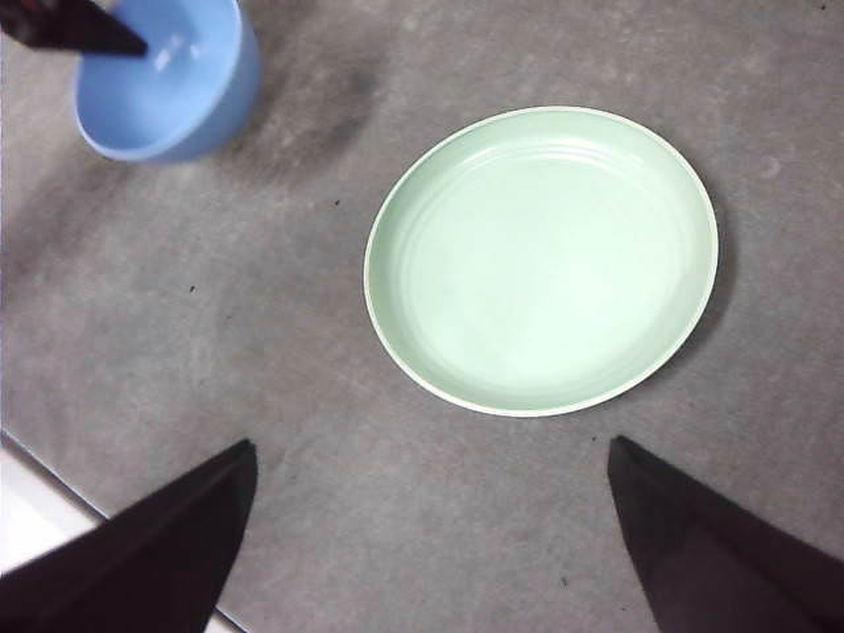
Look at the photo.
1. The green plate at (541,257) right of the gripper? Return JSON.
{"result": true}
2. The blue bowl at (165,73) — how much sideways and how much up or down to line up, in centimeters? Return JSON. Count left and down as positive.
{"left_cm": 20.3, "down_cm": -7.9}
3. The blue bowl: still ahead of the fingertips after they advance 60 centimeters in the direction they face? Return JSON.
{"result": false}
